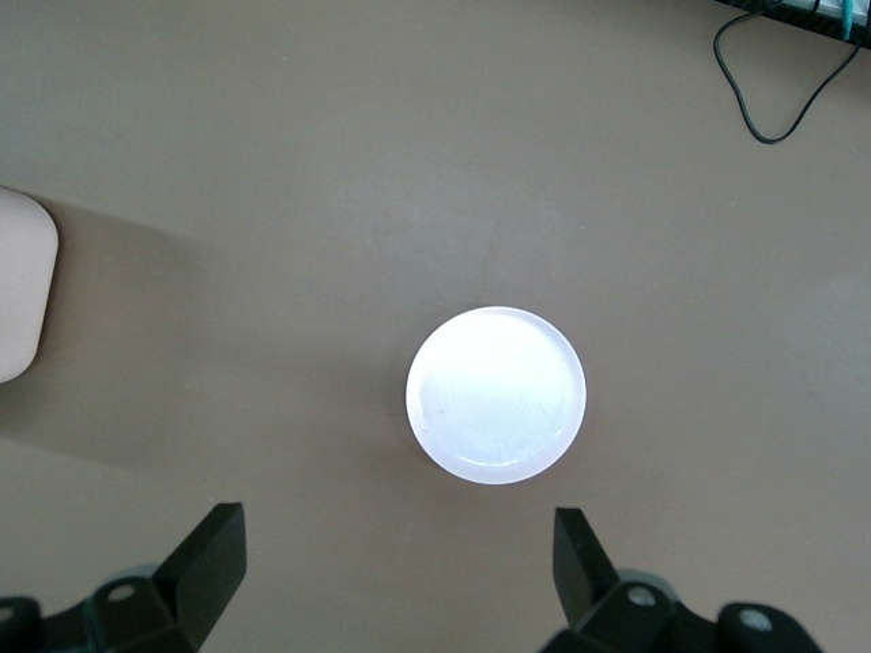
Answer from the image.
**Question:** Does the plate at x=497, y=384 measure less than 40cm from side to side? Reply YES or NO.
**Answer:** YES.

